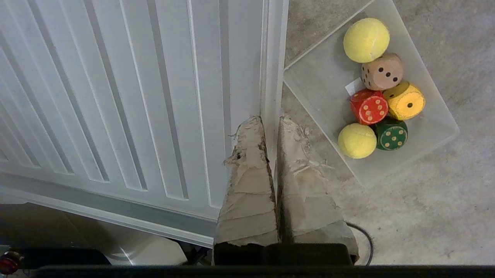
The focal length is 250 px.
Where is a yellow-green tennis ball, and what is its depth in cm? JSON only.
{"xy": [366, 38], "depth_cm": 35.3}
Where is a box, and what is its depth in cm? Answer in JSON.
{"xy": [322, 72], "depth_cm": 44.3}
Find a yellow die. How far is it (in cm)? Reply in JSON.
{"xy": [404, 97], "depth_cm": 39.8}
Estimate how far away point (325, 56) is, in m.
0.431
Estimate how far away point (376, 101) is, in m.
0.403
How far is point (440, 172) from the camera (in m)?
0.518
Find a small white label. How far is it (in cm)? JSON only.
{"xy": [354, 86], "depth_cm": 45.0}
